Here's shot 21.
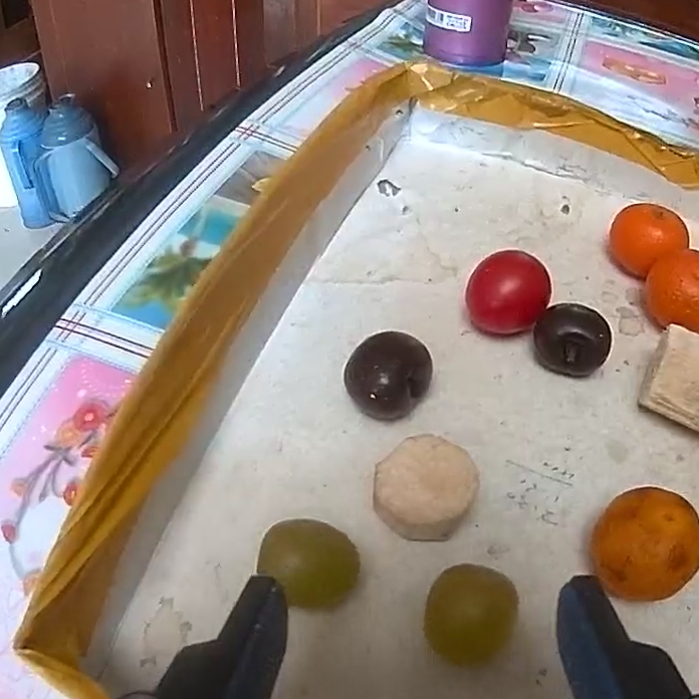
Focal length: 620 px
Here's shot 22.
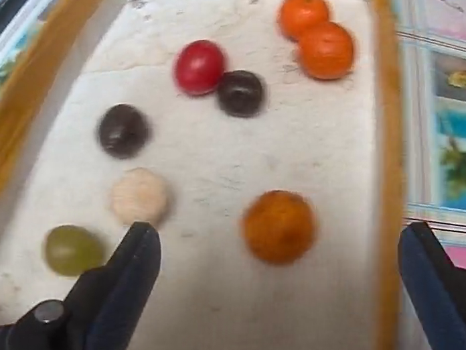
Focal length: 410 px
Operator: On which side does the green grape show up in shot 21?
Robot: Right
